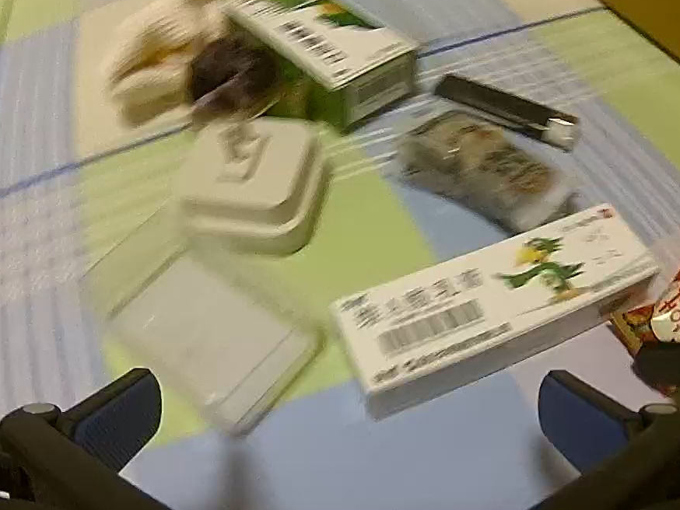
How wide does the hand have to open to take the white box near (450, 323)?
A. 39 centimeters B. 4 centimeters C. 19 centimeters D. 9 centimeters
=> B
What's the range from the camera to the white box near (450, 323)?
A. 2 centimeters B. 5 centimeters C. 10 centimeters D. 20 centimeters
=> D
